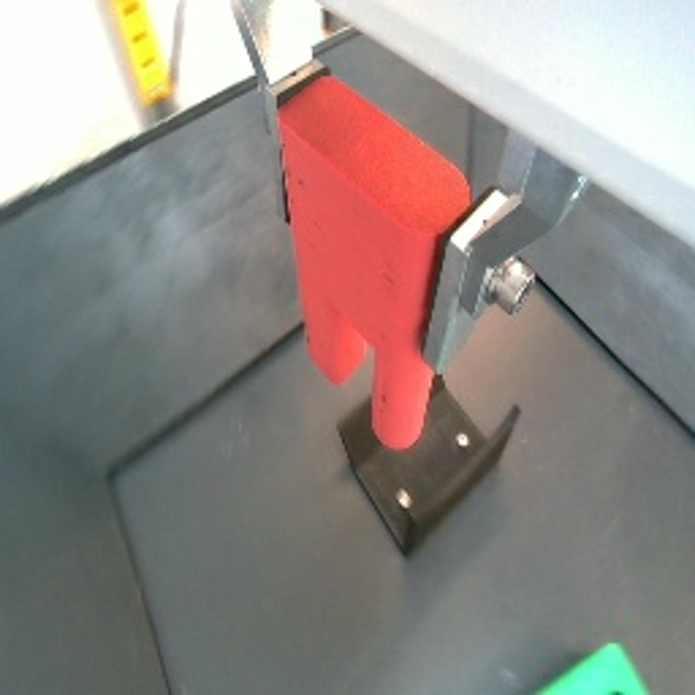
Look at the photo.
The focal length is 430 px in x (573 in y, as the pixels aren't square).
estimated depth of the surface at x=452, y=658 (centimeters) = 34.4
depth to the surface at x=663, y=595 (centimeters) = 35.7
camera-to-surface at x=196, y=280 distance (centimeters) = 44.8
farther of the surface at x=462, y=278 and the surface at x=571, y=386 = surface at x=571, y=386
